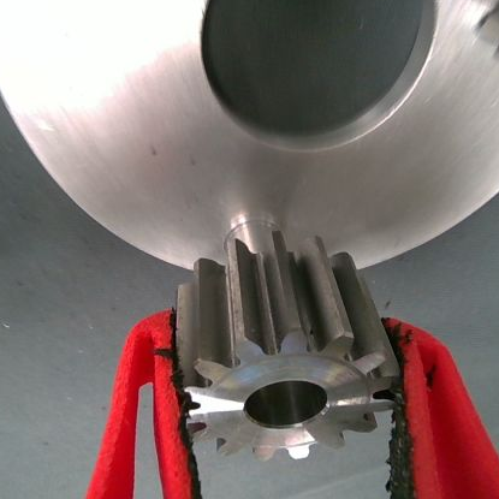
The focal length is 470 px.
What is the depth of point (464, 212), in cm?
13.5
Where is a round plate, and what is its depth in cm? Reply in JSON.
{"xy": [91, 34], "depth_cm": 9.5}
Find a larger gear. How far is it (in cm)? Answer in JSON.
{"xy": [286, 356], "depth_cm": 7.8}
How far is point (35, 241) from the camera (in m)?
0.132
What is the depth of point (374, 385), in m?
0.082
